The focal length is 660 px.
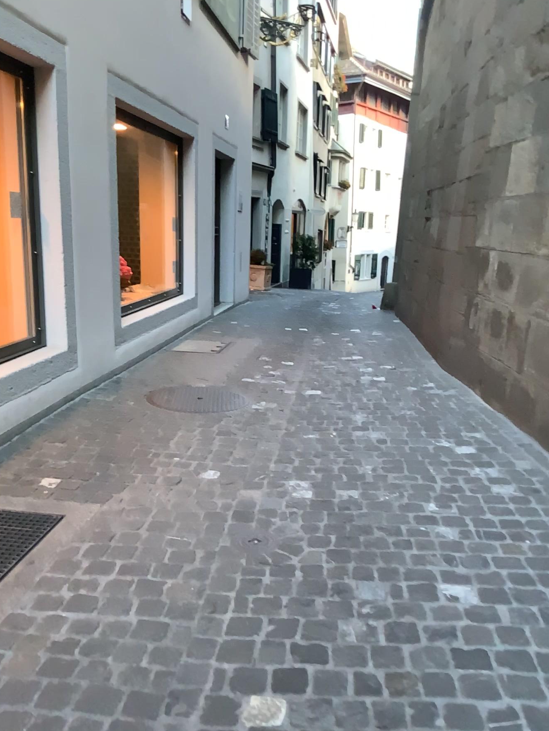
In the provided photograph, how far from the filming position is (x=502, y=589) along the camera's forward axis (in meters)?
2.21

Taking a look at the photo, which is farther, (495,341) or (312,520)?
(495,341)

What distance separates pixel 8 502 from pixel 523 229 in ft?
10.6

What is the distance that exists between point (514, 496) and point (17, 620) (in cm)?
207

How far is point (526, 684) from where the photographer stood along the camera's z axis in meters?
1.76

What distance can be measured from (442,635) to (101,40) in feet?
14.1

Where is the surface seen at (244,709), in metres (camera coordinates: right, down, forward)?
(-0.08, 0.88, 1.67)

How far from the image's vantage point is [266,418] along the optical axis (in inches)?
162

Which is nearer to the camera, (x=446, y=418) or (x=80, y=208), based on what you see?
(x=446, y=418)

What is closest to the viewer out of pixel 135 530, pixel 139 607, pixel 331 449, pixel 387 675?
pixel 387 675

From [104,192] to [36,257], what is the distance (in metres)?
0.90

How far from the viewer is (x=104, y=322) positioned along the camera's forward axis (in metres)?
4.85

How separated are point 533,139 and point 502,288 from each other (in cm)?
92

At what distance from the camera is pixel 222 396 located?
15.0 ft

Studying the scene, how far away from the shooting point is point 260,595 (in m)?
2.17

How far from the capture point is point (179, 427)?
12.8 ft

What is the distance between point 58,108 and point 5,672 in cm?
333

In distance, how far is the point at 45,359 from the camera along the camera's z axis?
4.04 metres

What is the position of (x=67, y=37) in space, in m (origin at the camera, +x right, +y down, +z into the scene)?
(-1.28, -2.02, 4.07)

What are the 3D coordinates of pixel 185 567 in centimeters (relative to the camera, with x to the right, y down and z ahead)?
(-32, 72, 234)

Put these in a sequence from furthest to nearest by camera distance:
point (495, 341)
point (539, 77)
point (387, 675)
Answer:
1. point (495, 341)
2. point (539, 77)
3. point (387, 675)

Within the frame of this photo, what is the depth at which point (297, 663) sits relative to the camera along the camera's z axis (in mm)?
1843

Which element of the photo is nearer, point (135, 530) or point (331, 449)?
point (135, 530)
